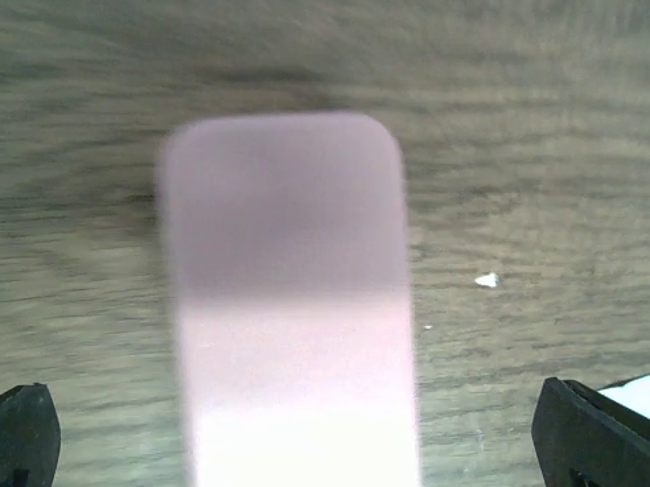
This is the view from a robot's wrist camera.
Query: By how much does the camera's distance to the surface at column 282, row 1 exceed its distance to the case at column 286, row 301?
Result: 25 mm
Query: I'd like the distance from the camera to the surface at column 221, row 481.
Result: 141 mm
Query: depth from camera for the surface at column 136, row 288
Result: 163 mm
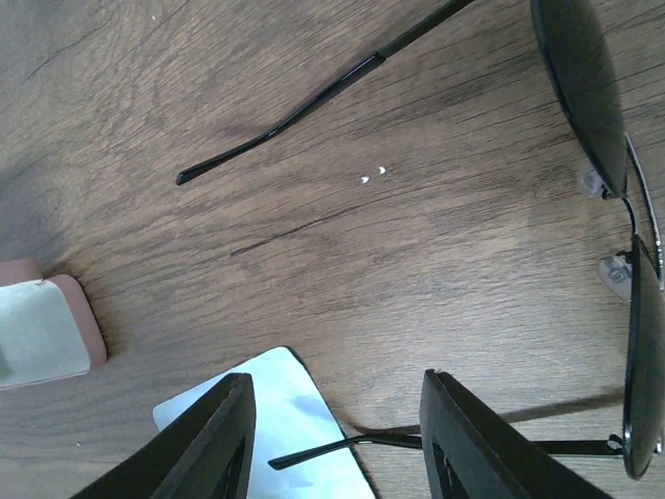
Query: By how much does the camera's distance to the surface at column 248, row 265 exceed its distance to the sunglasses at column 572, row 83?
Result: 120 mm
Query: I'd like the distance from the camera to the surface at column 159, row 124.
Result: 204 mm
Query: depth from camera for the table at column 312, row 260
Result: 183 mm
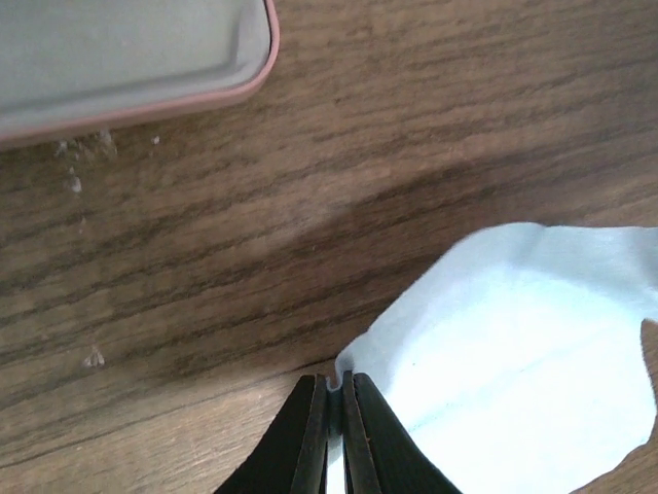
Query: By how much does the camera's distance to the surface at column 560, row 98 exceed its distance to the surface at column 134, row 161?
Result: 33 mm
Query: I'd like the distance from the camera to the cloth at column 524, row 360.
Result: 127 mm
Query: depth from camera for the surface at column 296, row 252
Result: 122 mm
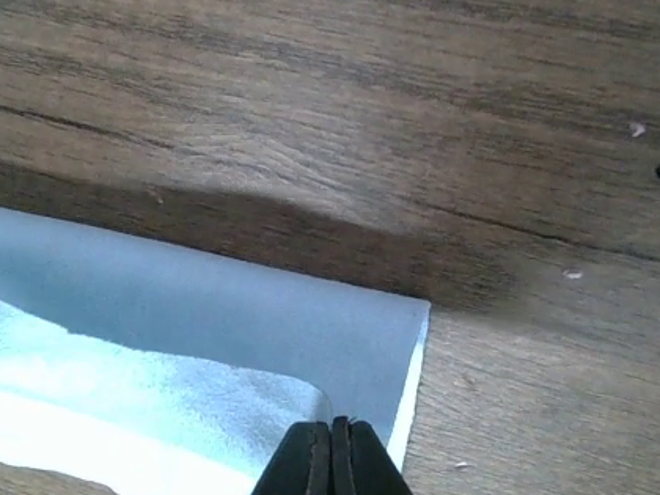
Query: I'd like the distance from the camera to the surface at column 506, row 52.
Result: 102 mm
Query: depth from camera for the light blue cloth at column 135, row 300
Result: 121 mm
